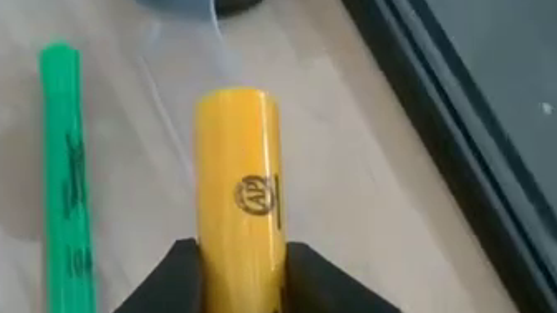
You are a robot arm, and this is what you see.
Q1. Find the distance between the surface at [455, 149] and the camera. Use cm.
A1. 34.9 cm

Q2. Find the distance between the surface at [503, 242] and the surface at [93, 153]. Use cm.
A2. 24.6 cm

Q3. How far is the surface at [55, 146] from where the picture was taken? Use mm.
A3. 217 mm

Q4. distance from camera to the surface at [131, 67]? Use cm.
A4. 26.2 cm

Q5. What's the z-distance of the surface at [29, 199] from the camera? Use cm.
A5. 21.2 cm

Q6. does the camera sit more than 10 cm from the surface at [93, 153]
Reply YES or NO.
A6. YES

